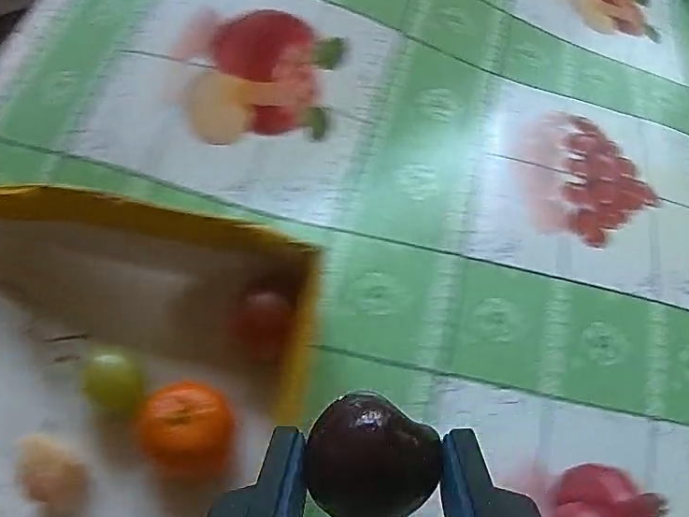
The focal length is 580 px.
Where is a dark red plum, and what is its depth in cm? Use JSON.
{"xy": [371, 472], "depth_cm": 11.2}
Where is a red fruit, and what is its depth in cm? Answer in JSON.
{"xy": [264, 313], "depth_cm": 20.7}
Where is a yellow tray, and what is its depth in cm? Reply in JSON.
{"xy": [117, 212], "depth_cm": 20.6}
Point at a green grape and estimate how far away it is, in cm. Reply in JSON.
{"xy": [112, 380], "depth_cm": 19.5}
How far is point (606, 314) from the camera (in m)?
0.246
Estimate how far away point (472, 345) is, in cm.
23.6
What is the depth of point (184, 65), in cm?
27.0
